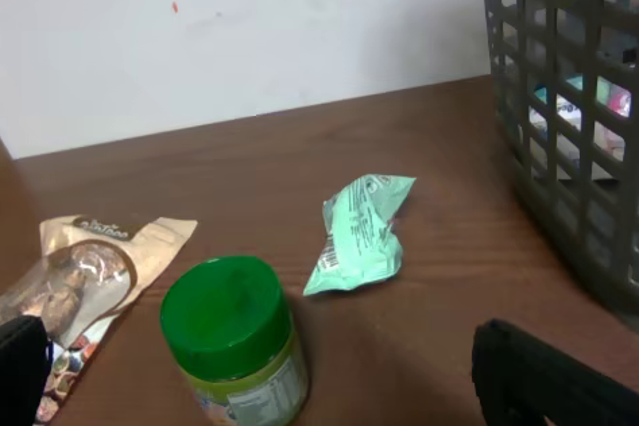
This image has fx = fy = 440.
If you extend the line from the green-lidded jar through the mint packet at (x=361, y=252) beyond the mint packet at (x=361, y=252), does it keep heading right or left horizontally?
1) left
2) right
2) right
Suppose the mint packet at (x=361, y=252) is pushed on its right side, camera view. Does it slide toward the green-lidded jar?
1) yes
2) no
1) yes
